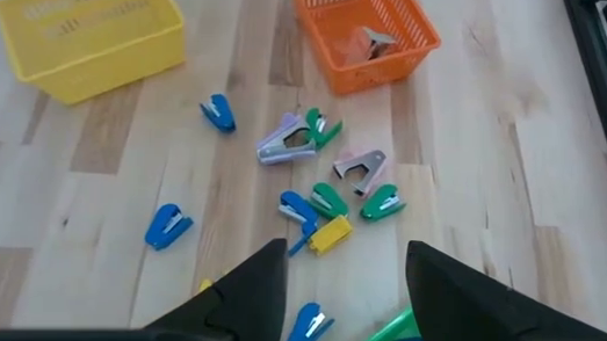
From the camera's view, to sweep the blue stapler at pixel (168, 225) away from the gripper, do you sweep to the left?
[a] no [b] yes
b
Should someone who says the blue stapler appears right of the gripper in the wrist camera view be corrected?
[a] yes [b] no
a
